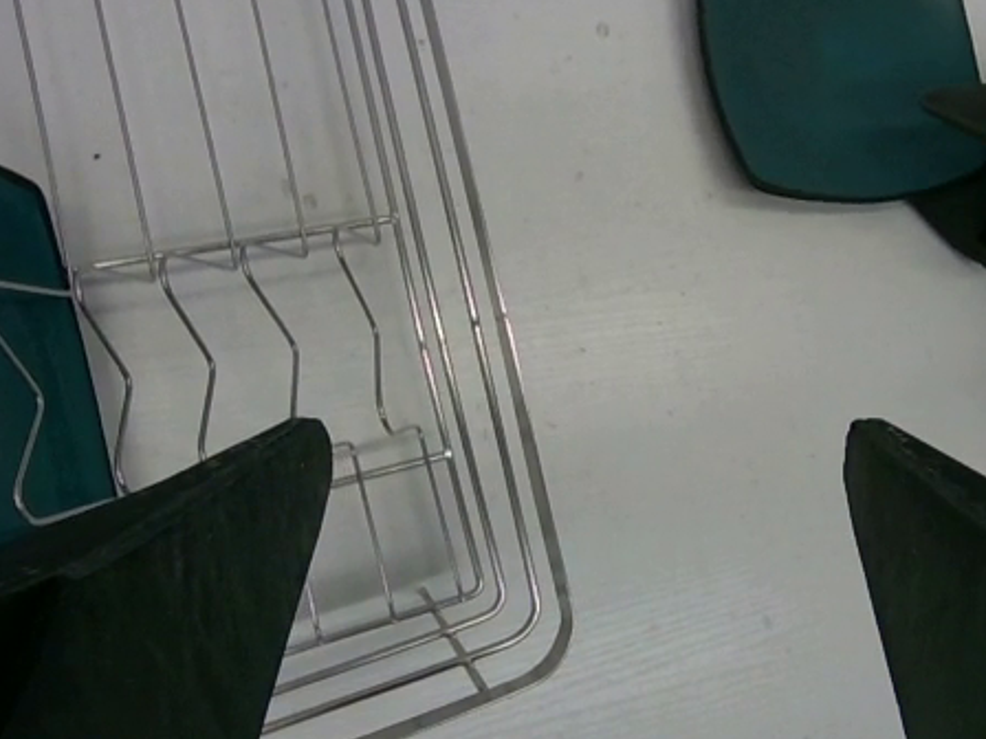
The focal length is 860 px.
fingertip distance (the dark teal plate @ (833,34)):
40.5cm.
